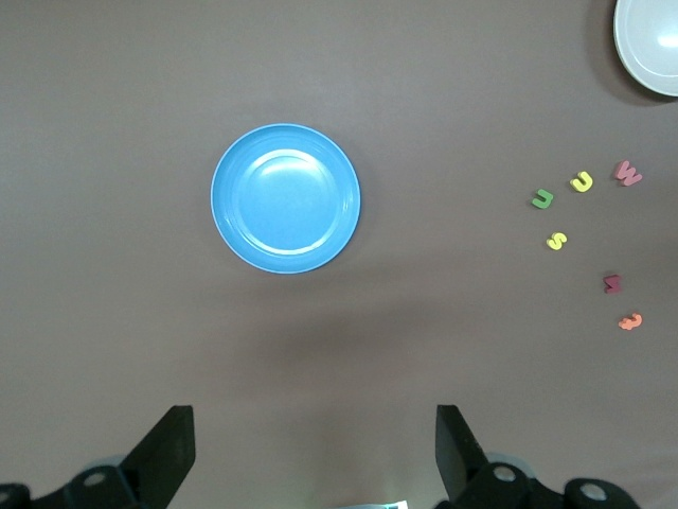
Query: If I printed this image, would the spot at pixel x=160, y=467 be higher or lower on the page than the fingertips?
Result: lower
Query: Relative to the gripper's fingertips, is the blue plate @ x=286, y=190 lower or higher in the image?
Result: higher
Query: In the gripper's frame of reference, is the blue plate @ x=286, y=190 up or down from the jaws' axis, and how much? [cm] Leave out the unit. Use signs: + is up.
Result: 12.1
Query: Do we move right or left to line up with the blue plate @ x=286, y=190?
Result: left
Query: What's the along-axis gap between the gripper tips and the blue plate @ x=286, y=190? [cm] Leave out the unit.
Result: 40.8
